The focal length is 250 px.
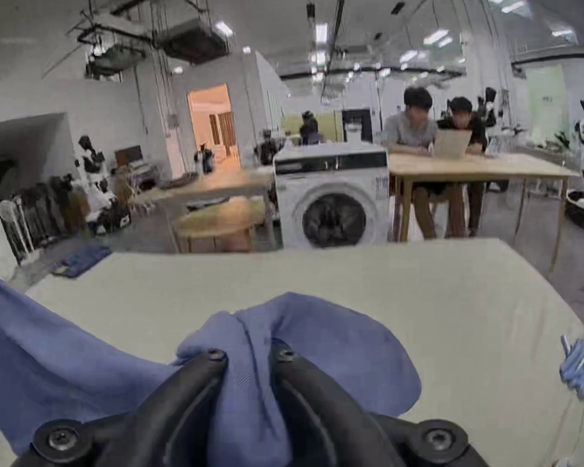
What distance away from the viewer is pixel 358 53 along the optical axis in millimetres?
6467

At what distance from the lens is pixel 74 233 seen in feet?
11.200

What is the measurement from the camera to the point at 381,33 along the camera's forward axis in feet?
19.877

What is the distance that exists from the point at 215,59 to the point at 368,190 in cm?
601.8

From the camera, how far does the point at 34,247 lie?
2.742 m

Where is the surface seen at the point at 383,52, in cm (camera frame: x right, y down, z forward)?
(318.3, -570.8, 638.2)

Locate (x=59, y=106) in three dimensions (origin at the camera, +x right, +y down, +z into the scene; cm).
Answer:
(-424.0, -245.0, 284.7)

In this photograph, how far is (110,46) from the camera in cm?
325.9

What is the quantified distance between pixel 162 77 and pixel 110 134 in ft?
6.531

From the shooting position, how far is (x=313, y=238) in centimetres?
142.6

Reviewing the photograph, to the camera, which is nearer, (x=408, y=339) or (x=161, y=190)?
(x=408, y=339)

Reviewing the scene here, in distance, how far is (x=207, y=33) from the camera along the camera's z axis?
389.2cm

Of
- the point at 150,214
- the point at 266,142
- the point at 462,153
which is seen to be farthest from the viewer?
the point at 150,214

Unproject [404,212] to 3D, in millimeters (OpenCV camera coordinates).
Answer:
(619, -110, 1299)

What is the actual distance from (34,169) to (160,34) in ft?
13.518

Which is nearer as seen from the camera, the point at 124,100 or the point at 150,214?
the point at 150,214

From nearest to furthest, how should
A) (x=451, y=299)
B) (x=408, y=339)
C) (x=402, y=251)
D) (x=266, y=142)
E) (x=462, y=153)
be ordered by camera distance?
1. (x=408, y=339)
2. (x=451, y=299)
3. (x=402, y=251)
4. (x=462, y=153)
5. (x=266, y=142)

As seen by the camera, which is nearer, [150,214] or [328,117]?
[150,214]

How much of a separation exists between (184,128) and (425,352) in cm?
675.9

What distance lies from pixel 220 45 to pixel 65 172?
4.511m

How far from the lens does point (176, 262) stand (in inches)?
35.15

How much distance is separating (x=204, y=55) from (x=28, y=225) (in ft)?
17.177

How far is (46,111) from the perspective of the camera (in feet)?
8.478
